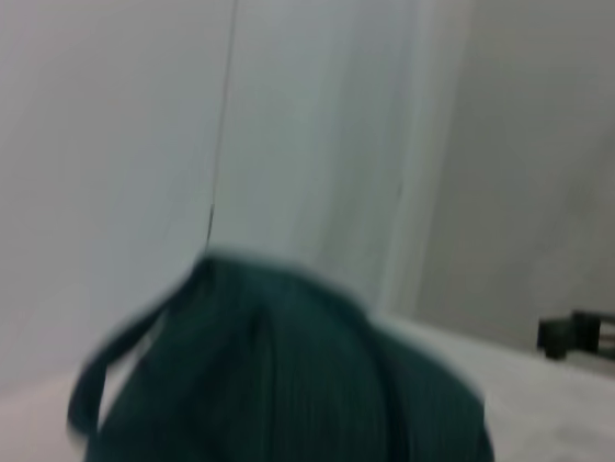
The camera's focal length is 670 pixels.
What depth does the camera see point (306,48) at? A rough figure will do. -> The depth is 87 cm.
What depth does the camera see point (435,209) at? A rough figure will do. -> The depth is 159 cm.
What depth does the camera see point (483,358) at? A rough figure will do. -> The depth is 82 cm.
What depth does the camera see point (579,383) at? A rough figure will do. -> The depth is 79 cm.
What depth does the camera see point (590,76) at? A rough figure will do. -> The depth is 149 cm.
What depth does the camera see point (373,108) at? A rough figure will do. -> The depth is 113 cm.
